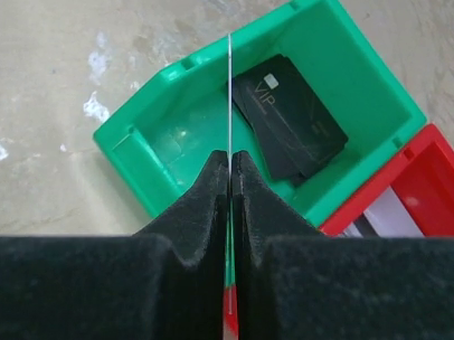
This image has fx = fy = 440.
right of the claw: the green bin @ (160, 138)?
nope
remaining end effector advance to the green bin? (in inches) Roughly is fine.
4
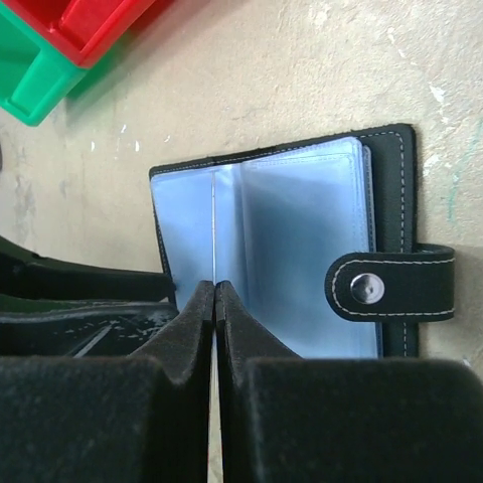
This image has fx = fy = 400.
right of the claw: the card holder @ (416, 301)?
yep
remaining end effector advance to the red bin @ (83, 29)? (in inches) Roughly is fine.
6
